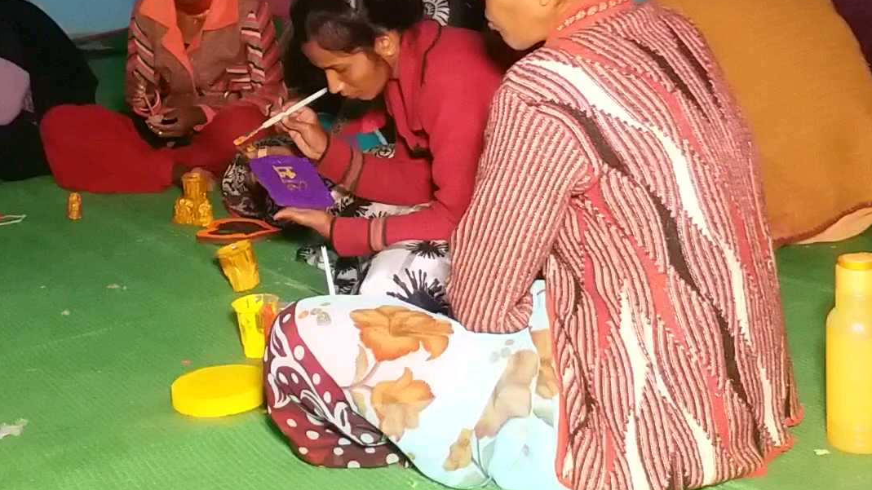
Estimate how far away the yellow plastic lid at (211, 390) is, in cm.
190.4
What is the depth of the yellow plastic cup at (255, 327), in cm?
212.1
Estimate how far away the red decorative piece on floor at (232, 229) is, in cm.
298.8
